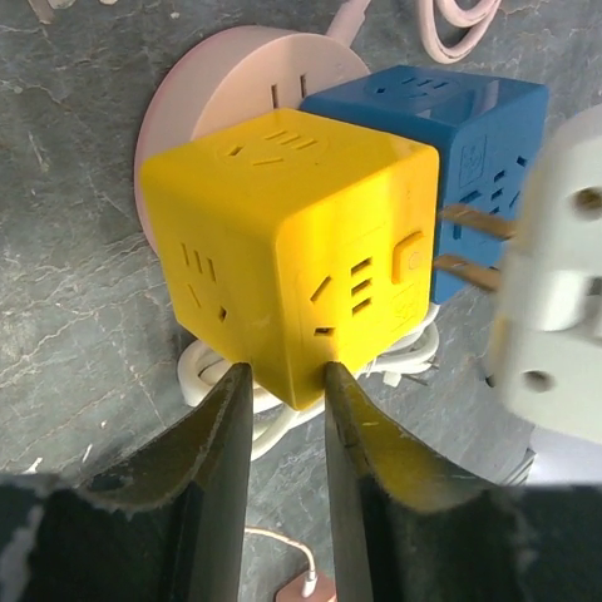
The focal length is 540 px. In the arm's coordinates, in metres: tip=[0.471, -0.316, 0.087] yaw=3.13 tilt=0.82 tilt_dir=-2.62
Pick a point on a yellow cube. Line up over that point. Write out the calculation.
Yellow cube: pixel (292, 200)
Where the gripper would land: (284, 370)
Offset right in the image ≈ -0.002 m
Offset up in the image ≈ 0.050 m
Image right, in the arm's axes = (cos(yaw), sin(yaw)) = (cos(3.13), sin(3.13)) = (-1.000, 0.012)
Image up, in the arm's axes = (-sin(yaw), cos(yaw)) = (-0.012, -1.000)
Move = offset right × image right + offset up × image up = -0.002 × (-1.000, 0.012) + 0.050 × (-0.012, -1.000) = (0.001, -0.050) m
Target = tip + move = (0.471, -0.316) + (0.001, -0.050) = (0.472, -0.366) m
Distance to move = √(0.001² + (-0.050)²) = 0.050 m
Lined up already (within 0.02 m)? 0.050 ≥ 0.02, so no
